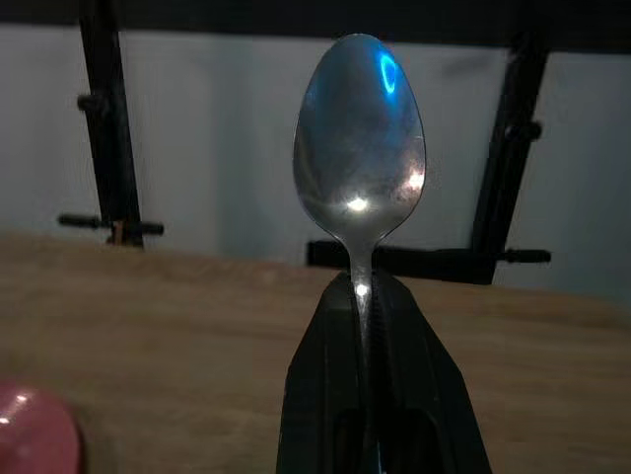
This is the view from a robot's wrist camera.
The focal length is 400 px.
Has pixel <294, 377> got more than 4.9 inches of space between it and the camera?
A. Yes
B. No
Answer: B.
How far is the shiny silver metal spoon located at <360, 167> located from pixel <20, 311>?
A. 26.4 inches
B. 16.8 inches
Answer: B.
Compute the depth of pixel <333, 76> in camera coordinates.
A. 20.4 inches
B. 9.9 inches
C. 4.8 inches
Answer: C.
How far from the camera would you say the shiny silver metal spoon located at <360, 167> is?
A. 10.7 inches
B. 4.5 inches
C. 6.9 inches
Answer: B.
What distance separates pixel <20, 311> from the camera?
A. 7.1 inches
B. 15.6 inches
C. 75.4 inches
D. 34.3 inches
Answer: B.
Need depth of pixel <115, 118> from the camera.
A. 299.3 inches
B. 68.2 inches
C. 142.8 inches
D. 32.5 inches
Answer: D.
